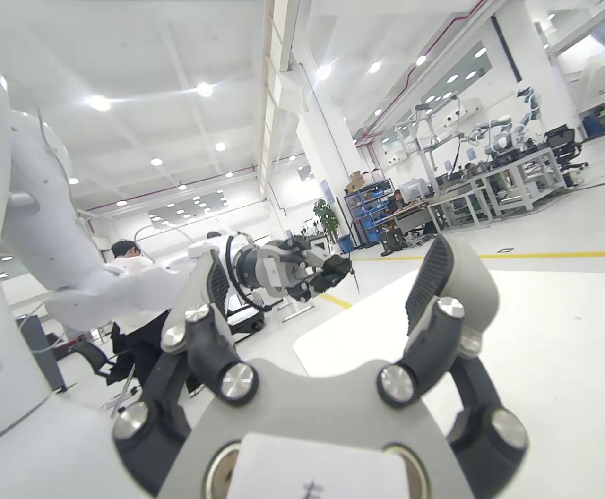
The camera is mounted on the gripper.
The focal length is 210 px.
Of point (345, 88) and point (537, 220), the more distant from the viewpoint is point (345, 88).
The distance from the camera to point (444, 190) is 13.4 feet.
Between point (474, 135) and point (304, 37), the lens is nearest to point (474, 135).
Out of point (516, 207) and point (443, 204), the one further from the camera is point (443, 204).
